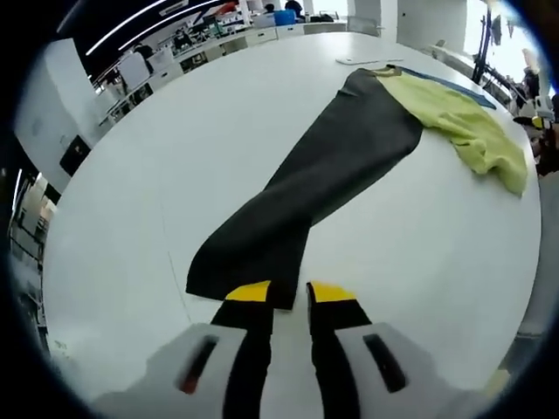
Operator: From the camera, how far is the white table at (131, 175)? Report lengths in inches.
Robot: The camera is 9.2 in from the white table at (131, 175).
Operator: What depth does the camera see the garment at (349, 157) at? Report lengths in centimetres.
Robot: Close to 17.3 cm.
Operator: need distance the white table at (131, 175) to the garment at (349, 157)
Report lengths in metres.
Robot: It comes to 0.343 m.
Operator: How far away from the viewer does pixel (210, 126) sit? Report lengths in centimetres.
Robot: It's about 24.8 cm away.
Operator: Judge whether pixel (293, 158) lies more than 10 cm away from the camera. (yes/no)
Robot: Yes.
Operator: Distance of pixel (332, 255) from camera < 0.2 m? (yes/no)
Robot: Yes.
